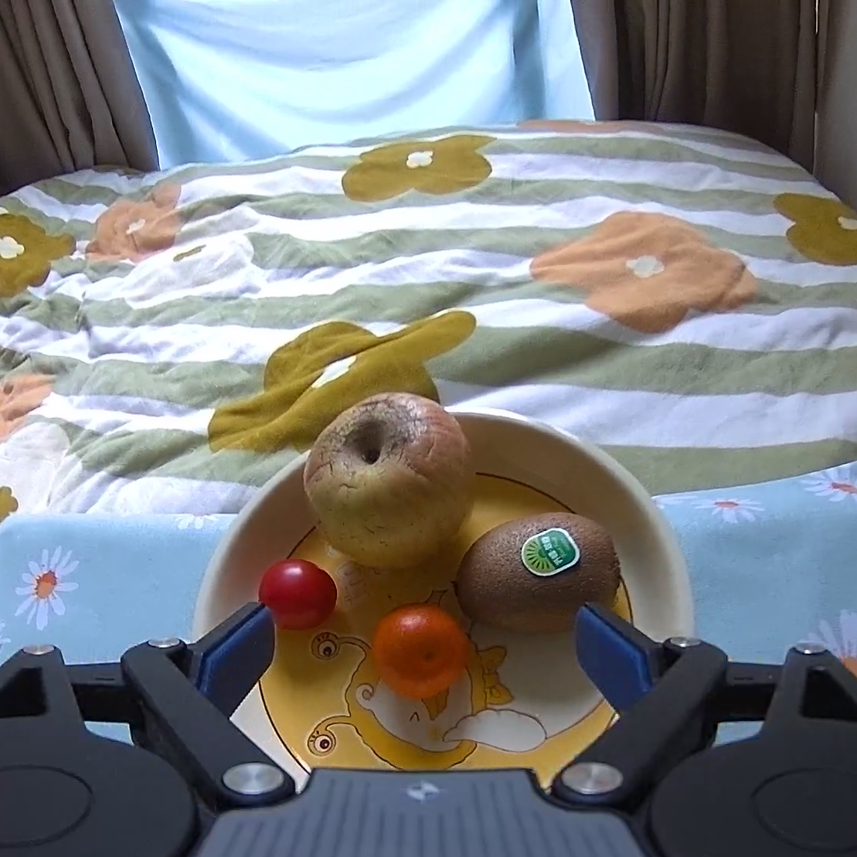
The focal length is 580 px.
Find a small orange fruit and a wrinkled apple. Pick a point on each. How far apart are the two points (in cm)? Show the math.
Small orange fruit: pixel (421, 647), depth ≈ 20.3 cm
Wrinkled apple: pixel (388, 480), depth ≈ 21.3 cm
Difference across the image ≈ 6.2 cm
Depth difference = 21.3 - 20.3 = 1.0 cm
Straight-line distance = √(difference across the image² + depth difference²) = √(6.2² + 1.0²) = 6.3 cm
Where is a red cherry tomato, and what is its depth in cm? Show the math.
Location: (297, 593)
Opposite edges: (275, 563), (321, 624)
Apparent size = √((321 - 275)² + (624 - 563)²) = 76 px
True size ≈ 3.2 cm
Distance from the camera = focal length · true size / apparent size = 580 · 3.2 / 76 = 24.4 cm
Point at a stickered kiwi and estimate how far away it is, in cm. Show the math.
Location: (539, 570)
Opposite edges: (457, 572), (619, 572)
Apparent size = 619 - 457 = 162 px
True size ≈ 6.3 cm
Distance from the camera = focal length · true size / apparent size = 580 · 6.3 / 162 = 22.6 cm
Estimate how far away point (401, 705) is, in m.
0.22
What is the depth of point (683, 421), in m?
0.51
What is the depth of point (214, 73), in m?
1.13
